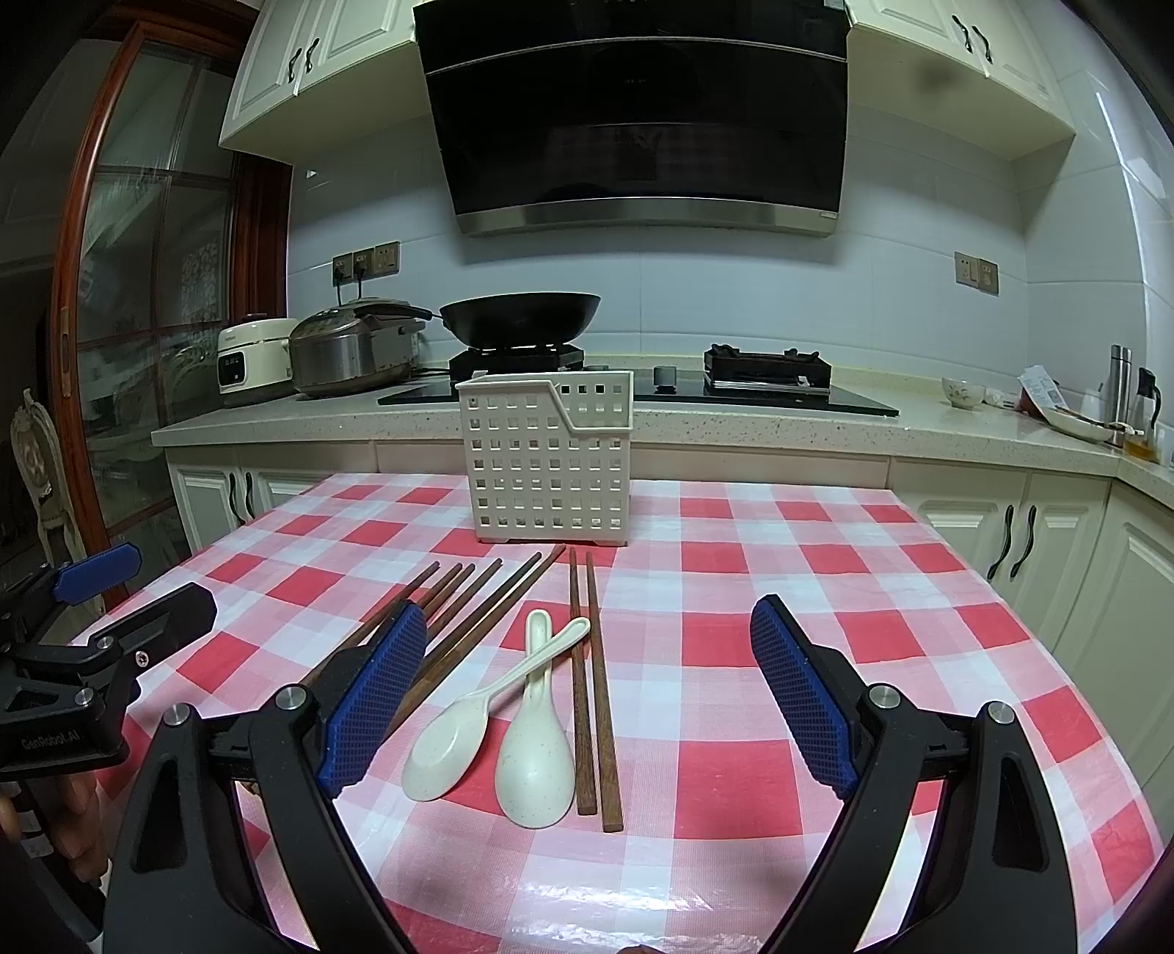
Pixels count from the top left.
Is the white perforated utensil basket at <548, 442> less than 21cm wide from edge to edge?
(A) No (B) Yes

(B) Yes

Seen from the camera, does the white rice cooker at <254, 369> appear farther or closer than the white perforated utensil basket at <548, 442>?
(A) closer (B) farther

(B) farther

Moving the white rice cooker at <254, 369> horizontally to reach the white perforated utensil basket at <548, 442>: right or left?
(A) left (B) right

(B) right

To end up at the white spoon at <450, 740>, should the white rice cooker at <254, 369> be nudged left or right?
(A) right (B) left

(A) right

